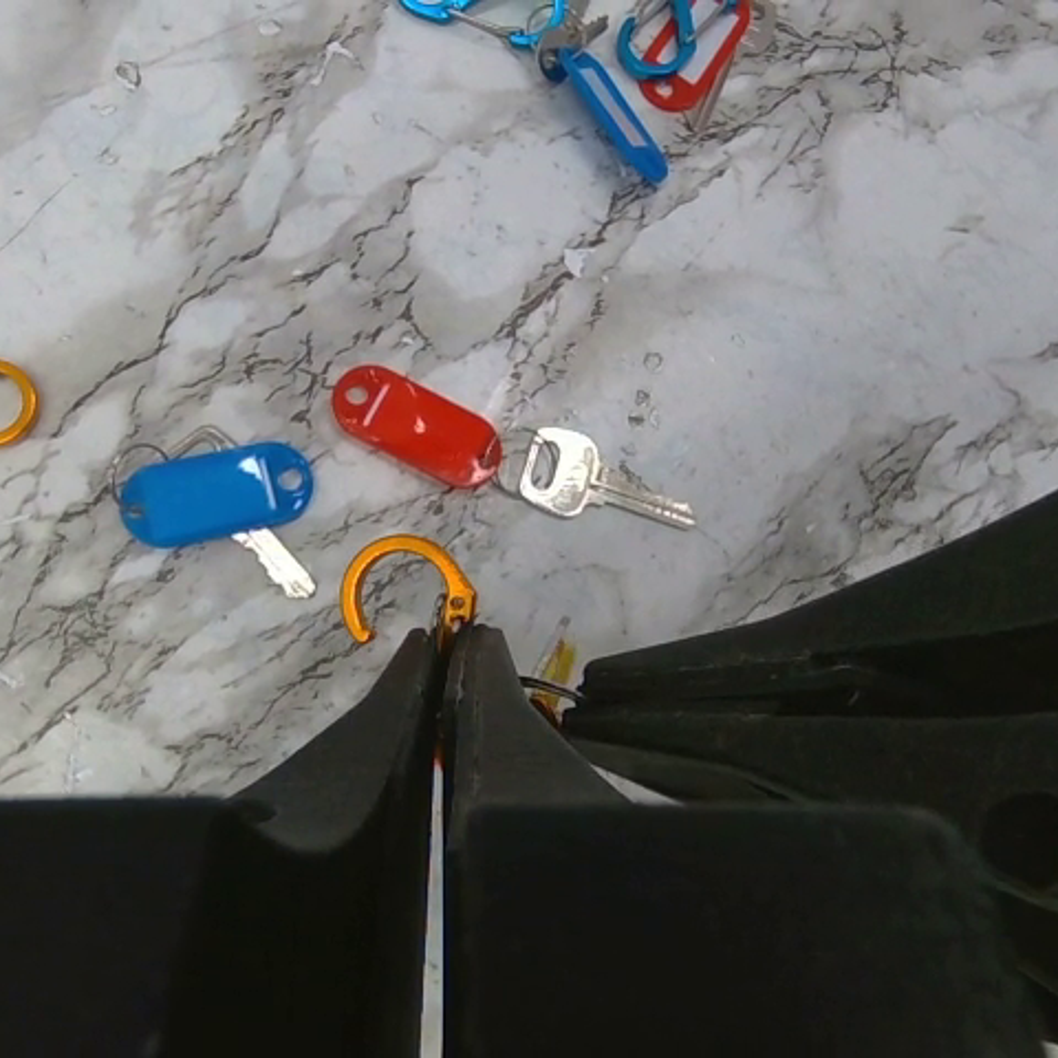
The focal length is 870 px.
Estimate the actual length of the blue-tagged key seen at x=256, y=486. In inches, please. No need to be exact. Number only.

2

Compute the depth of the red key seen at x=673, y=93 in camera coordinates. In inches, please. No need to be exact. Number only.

10

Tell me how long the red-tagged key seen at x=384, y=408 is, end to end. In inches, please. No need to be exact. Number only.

2

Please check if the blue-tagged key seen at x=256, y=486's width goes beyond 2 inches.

No.

